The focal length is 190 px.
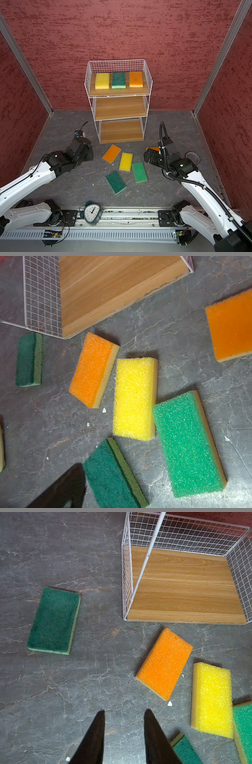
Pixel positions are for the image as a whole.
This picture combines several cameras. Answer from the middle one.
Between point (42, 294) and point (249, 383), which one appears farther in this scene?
point (42, 294)

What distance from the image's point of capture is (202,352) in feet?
0.799

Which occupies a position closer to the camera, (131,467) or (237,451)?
(237,451)

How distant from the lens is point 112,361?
13.58 inches

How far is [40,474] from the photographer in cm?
47.8

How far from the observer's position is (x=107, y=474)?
1.053 feet

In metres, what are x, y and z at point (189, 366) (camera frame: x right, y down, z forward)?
(0.091, -0.021, 0.256)

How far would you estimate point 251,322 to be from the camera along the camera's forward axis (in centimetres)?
18.6

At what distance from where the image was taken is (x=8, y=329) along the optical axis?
624 millimetres

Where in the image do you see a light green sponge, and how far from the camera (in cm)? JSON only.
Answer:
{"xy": [188, 444], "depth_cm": 23.3}

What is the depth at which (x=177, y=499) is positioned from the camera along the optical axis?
262 mm

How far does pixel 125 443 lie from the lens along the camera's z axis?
0.327 metres

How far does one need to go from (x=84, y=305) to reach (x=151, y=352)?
181 millimetres

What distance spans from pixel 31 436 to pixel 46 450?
67 mm

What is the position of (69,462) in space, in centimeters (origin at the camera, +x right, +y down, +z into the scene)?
(-10.4, 14.6, 41.7)

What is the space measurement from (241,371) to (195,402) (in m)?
0.070

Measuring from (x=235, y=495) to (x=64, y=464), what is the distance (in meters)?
0.330

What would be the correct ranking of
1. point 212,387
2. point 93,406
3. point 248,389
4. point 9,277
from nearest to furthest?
1. point 248,389
2. point 212,387
3. point 93,406
4. point 9,277
